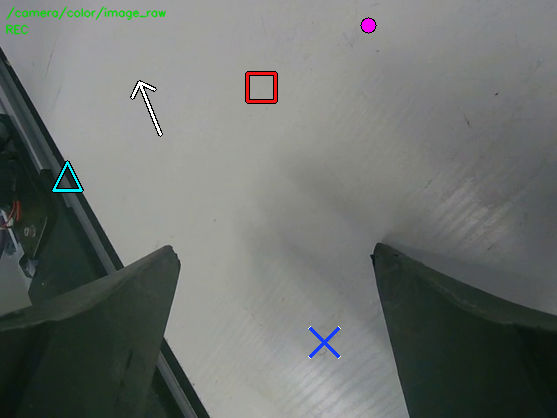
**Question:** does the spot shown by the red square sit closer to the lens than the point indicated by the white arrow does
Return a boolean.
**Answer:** true

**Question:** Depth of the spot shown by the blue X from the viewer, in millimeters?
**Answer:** 171

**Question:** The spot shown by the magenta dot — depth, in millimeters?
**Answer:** 156

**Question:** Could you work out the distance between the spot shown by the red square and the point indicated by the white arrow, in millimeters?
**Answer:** 124

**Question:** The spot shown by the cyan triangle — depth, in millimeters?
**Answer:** 346

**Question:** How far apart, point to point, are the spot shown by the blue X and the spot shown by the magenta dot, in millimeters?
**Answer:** 153

